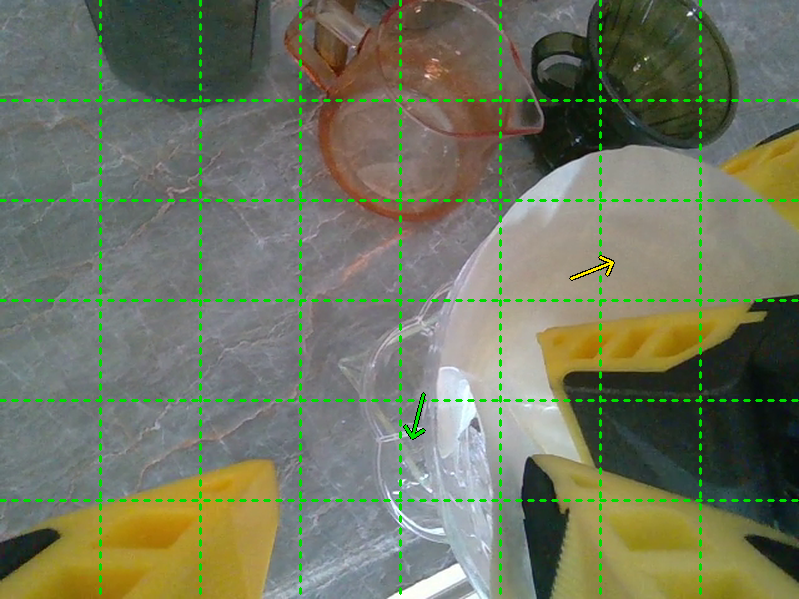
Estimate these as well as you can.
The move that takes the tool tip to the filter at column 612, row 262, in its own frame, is 5 centimetres to the right, 3 centimetres up and 5 centimetres forward.
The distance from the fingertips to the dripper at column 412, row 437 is 19 centimetres.
